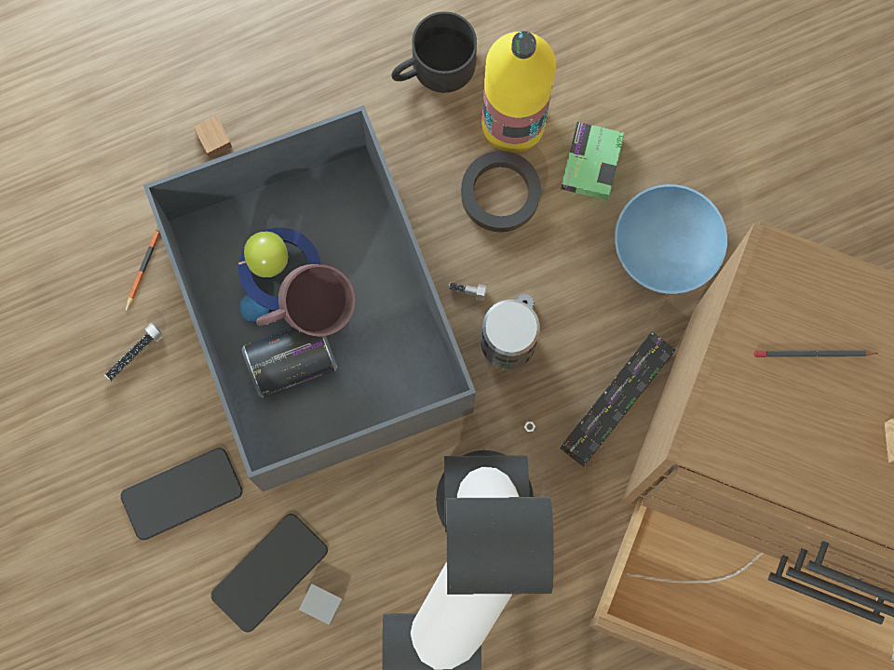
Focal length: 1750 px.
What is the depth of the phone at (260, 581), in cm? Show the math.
Real size ≈ 15.4 cm
Opposite edges: (227, 615), (310, 530)
Size in the image = sqrt((310 - 227)^2 + (615 - 530)^2) = 119 px
Distance = focal length * real size / size in the image = 1750 * 15.4 / 119 = 226.5 cm
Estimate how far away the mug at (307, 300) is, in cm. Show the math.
Real size ≈ 8.9 cm
Opposite edges: (302, 331), (314, 264)
Size in the image = sqrt((314 - 302)^2 + (331 - 264)^2) = 68 px
Distance = focal length * real size / size in the image = 1750 * 8.9 / 68 = 229.0 cm
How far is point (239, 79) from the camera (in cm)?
243.7
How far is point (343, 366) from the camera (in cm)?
235.8
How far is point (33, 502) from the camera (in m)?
2.33
